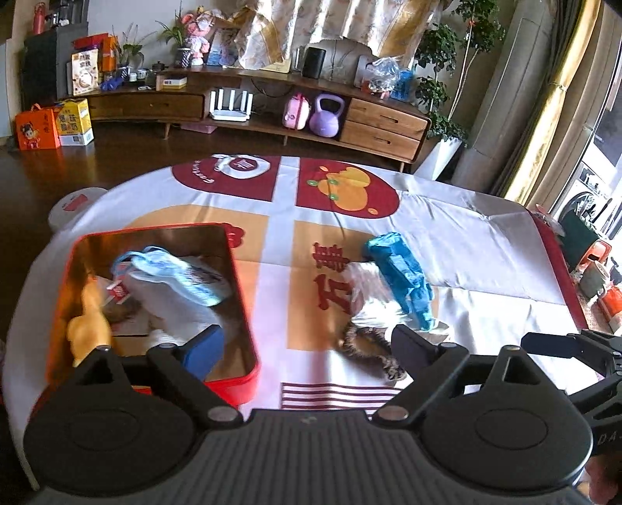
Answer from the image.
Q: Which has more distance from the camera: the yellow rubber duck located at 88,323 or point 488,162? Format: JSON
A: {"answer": "point 488,162"}
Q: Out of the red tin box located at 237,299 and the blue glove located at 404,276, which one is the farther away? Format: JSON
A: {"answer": "blue glove"}
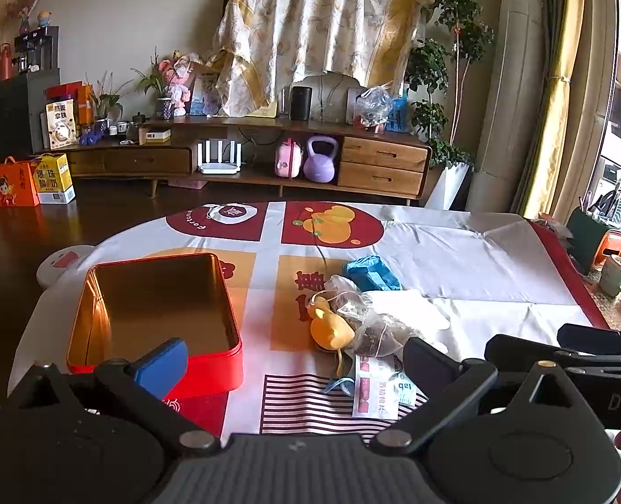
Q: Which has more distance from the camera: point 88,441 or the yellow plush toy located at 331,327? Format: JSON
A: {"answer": "yellow plush toy located at 331,327"}
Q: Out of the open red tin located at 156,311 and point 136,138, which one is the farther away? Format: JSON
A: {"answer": "point 136,138"}
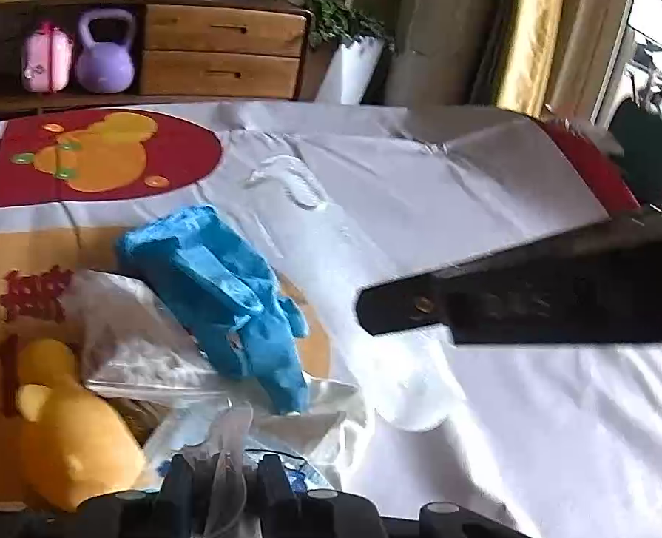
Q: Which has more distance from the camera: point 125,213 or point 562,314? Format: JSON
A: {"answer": "point 125,213"}
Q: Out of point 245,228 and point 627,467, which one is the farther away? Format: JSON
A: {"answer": "point 245,228"}
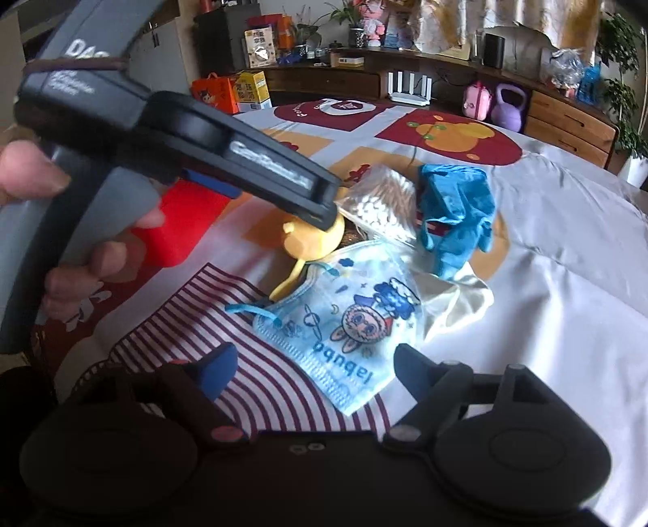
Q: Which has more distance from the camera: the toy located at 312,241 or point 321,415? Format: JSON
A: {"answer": "toy located at 312,241"}
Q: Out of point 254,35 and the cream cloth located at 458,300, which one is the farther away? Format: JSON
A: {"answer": "point 254,35"}
